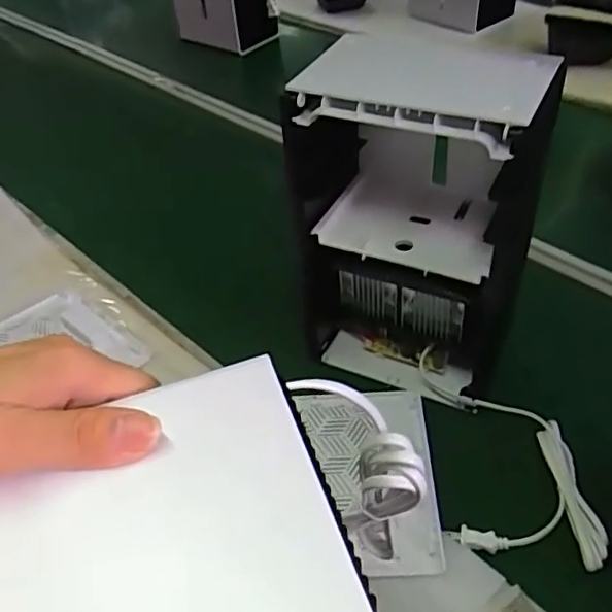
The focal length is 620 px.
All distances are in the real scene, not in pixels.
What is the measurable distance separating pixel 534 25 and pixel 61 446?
1.351 meters

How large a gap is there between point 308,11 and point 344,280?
3.905 feet

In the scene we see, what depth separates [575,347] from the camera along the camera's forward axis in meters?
0.787

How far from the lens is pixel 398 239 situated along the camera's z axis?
24.58 inches

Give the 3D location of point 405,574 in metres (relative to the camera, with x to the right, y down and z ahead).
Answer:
(0.087, 0.235, 0.545)

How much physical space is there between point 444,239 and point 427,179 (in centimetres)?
8.5

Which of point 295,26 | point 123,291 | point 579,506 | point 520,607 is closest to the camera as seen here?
point 520,607

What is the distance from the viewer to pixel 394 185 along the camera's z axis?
0.689m

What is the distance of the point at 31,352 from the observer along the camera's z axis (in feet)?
0.871

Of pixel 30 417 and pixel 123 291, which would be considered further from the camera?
pixel 123 291

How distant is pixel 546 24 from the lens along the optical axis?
1281 mm

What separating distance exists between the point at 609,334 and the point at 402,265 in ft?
1.203

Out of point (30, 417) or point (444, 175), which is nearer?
point (30, 417)

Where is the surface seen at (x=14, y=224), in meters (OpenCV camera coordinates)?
(-0.476, -0.134, 1.018)

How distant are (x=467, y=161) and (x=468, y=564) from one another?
39.0 cm

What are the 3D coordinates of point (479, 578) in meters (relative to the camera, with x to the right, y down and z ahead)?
(0.150, 0.236, 0.538)

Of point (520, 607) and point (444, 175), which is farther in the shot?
point (444, 175)

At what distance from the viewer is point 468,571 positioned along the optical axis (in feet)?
1.785

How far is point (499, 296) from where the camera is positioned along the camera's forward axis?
1.936 feet

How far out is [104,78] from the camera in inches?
59.48

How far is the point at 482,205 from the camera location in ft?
2.157

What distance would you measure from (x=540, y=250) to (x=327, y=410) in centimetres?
37.2

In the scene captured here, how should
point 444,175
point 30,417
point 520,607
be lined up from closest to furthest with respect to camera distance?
point 30,417 < point 520,607 < point 444,175
